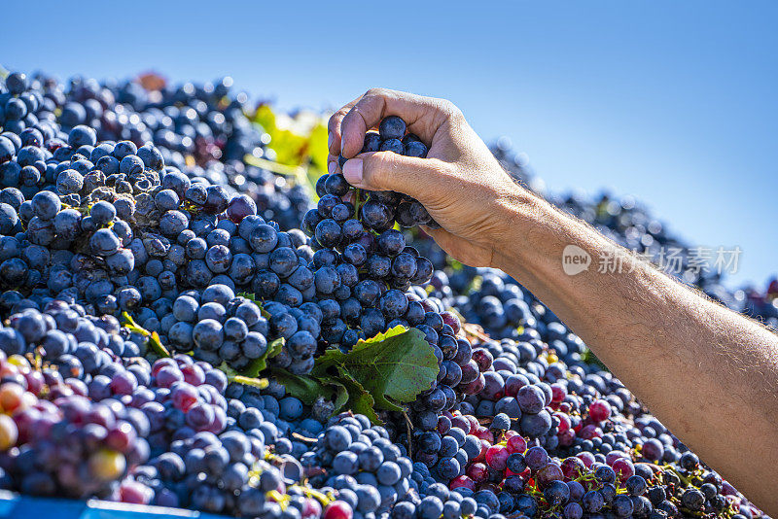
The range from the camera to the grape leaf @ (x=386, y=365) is 0.522 m.
